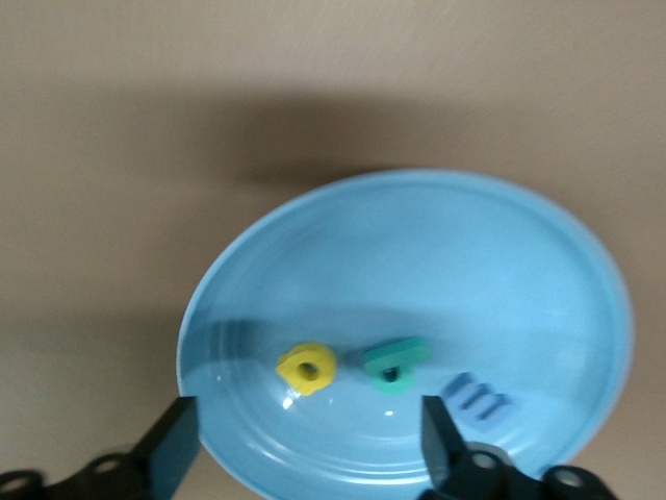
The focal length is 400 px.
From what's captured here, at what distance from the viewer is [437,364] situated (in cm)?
20.3

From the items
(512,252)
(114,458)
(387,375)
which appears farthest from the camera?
(387,375)

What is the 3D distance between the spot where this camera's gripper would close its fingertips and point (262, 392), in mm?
51

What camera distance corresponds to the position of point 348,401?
21.2 cm

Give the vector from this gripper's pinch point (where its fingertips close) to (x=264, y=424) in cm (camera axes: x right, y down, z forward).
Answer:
(-2.8, 2.8, 4.9)

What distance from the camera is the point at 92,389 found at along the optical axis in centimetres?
21.4

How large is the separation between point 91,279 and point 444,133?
6.74 inches

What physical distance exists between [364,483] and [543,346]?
125mm

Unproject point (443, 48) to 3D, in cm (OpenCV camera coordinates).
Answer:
(4.0, -7.7, 15.0)

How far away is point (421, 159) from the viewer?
0.546ft

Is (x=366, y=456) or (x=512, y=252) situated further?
(x=366, y=456)

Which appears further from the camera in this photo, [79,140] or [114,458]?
[79,140]

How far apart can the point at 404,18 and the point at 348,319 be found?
12.7cm

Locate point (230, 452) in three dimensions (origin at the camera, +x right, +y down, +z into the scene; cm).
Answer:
(-5.4, 10.1, 20.4)

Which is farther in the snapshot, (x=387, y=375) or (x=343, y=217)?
(x=387, y=375)

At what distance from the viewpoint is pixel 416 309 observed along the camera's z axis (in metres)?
0.19

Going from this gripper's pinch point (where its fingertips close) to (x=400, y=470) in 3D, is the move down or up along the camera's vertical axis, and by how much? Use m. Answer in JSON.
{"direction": "down", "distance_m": 0.061}

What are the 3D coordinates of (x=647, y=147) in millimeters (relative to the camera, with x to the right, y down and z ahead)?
(129, -44, 165)

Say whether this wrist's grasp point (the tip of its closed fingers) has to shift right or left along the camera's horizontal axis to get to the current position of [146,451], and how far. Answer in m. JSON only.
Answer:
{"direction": "left", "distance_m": 0.044}

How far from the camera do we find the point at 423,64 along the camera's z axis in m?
0.15

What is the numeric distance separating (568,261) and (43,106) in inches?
8.66

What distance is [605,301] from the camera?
0.552 feet

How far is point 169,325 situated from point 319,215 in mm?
97

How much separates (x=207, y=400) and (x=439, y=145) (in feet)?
0.52

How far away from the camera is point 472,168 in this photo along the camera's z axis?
16.8 cm

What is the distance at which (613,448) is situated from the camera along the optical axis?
23.6 centimetres

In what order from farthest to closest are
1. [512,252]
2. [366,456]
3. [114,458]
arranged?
[366,456]
[512,252]
[114,458]
